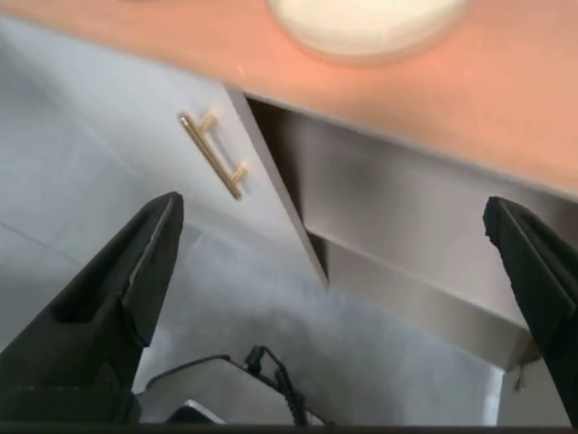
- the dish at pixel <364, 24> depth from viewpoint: 0.22 metres
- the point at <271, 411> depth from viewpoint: 0.66 metres
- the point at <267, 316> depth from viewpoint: 0.98 metres
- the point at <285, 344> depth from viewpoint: 0.94 metres
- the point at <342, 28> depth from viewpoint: 0.23 metres
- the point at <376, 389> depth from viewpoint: 0.85 metres
